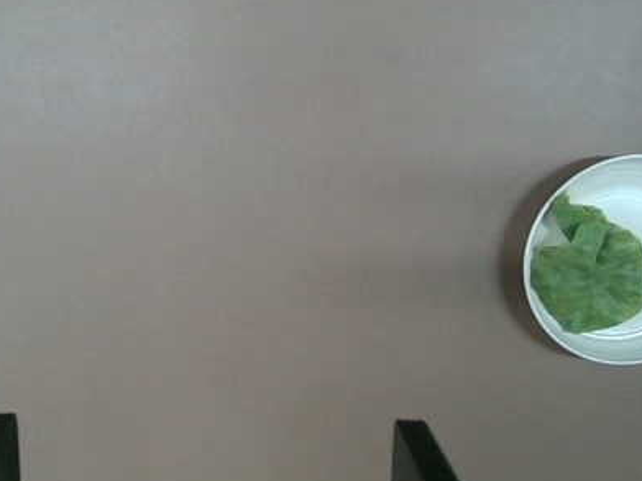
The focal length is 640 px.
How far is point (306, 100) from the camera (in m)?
0.589
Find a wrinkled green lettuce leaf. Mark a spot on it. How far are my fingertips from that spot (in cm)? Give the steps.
Where the fingertips would meet: pixel (206, 451), depth ≈ 16.4 cm
Wrinkled green lettuce leaf: pixel (590, 281), depth ≈ 59.3 cm
Ahead = object depth - fingertip depth = 59.3 - 16.4 = 42.9 cm
Right of the fingertips ≈ 33.2 cm
Down from the fingertips ≈ 0.4 cm
Distance = √(ahead² + right² + down²) = √(42.9² + 33.2² + 0.4²) = 54.2 cm
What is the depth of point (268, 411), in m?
0.640
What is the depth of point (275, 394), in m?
0.636
